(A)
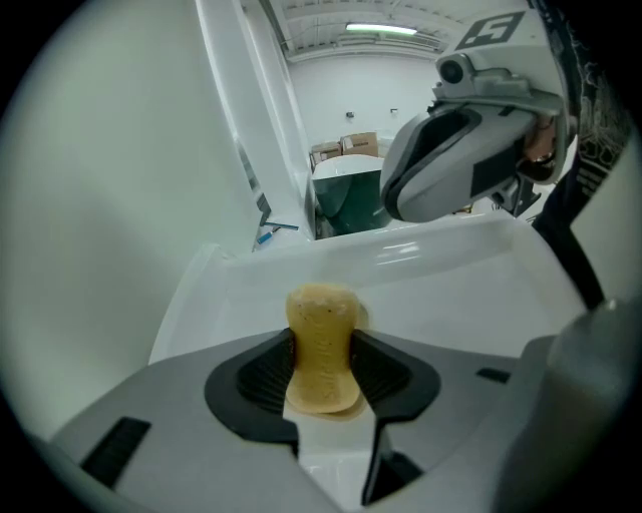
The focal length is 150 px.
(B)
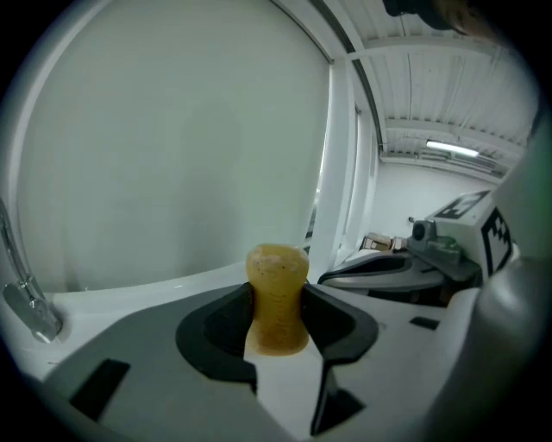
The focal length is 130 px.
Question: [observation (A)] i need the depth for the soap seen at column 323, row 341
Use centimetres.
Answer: 8.7

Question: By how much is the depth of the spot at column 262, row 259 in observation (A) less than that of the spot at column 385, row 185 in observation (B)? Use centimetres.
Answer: 274.4

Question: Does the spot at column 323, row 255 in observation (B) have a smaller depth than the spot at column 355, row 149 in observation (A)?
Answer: Yes

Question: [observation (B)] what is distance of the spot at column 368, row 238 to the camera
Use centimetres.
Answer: 226.5

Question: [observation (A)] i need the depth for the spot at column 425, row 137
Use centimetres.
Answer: 7.1

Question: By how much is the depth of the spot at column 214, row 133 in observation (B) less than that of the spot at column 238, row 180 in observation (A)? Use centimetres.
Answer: 31.9

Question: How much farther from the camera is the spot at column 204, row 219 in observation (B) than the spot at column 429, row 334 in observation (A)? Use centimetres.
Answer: 33.5

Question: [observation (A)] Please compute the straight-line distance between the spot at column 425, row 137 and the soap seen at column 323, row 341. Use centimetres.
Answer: 14.7

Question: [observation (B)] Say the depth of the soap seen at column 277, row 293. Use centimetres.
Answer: 8.6

